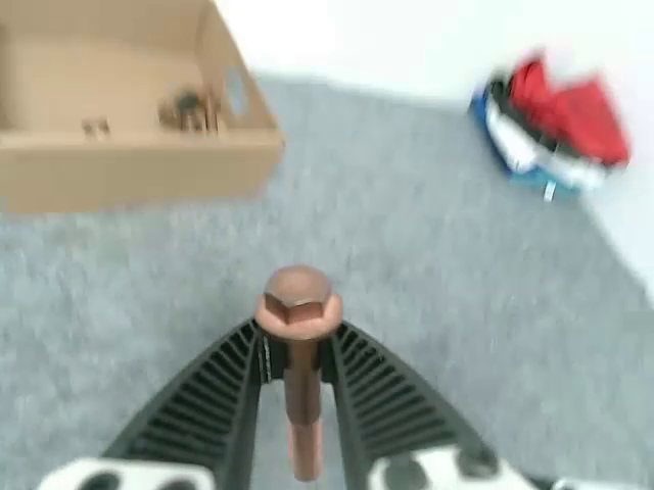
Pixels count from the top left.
Q: Does the camera see the spot at (601, 248) at a greater distance than the spot at (312, 222)? (Y/N)
A: Y
Q: Would you say the bolt at (297, 307) sits under 22 centimetres away from the camera? (Y/N)
A: Y
Q: Find the distance between the white wall at (409, 42) and the camera. Reply in plain English.
A: By my estimate, the white wall at (409, 42) is 56.6 centimetres from the camera.
